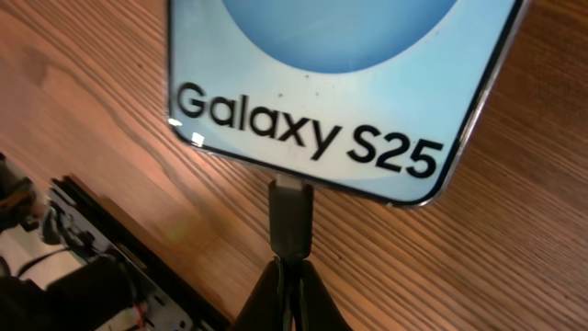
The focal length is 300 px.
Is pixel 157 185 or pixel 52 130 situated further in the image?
pixel 52 130

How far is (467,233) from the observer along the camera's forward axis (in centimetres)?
19.8

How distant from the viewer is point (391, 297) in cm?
23.1

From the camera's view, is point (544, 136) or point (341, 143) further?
point (544, 136)

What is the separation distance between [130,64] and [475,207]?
314mm

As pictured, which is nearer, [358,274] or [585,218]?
[585,218]

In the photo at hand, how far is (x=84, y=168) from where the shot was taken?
0.352 meters

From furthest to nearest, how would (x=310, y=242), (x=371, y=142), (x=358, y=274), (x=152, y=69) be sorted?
(x=152, y=69) → (x=358, y=274) → (x=310, y=242) → (x=371, y=142)

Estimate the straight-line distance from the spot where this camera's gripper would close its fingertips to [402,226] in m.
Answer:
0.145

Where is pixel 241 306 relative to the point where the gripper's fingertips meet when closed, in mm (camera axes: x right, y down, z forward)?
(-50, 109, 206)

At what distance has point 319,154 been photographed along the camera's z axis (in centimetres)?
6.9

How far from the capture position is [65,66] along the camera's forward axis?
32.3 cm

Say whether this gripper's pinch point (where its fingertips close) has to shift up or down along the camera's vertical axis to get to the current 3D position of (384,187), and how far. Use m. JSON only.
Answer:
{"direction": "up", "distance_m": 0.030}

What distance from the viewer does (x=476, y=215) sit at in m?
0.194

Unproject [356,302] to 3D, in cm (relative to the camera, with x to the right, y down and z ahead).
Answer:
(5.4, 11.4, 24.5)

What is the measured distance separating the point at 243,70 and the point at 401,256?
20.0cm

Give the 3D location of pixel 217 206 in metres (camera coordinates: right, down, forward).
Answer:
(-0.070, 0.039, 0.282)

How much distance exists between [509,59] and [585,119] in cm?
5.1

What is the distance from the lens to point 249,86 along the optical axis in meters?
0.068

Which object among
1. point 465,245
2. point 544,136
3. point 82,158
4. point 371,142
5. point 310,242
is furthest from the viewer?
point 82,158

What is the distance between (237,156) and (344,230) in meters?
0.176

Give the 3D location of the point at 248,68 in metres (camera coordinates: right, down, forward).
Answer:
(-0.010, -0.021, 0.067)

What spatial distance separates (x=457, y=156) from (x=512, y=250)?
0.580 feet

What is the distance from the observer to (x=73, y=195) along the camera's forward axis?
0.352 m

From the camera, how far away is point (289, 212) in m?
0.085

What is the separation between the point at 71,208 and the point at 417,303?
0.371 meters

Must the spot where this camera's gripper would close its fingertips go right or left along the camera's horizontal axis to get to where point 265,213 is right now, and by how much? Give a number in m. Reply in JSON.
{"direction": "left", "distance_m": 0.022}
